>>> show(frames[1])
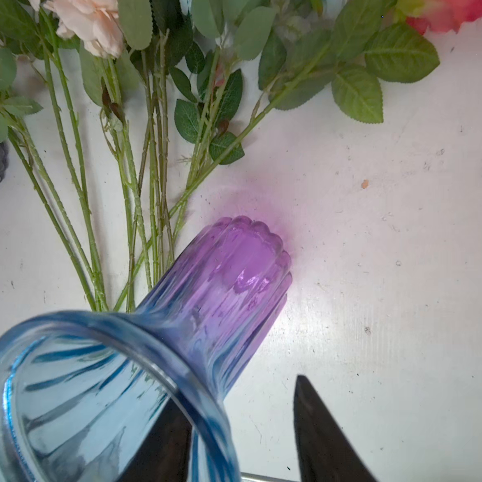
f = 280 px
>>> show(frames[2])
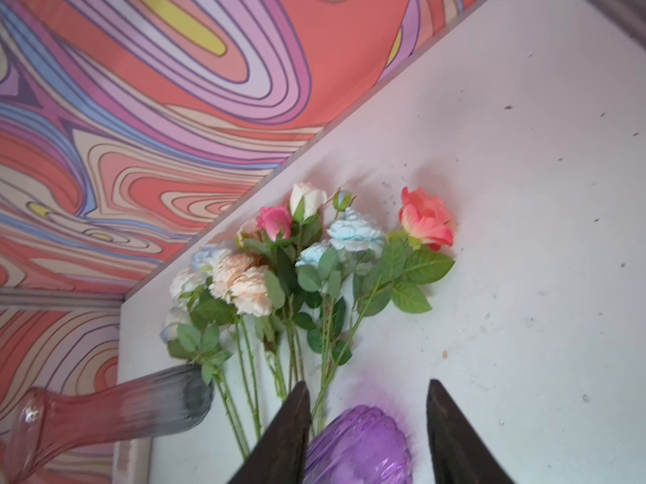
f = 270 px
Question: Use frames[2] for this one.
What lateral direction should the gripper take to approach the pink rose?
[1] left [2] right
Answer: [2] right

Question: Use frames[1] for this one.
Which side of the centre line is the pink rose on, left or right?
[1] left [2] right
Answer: [2] right

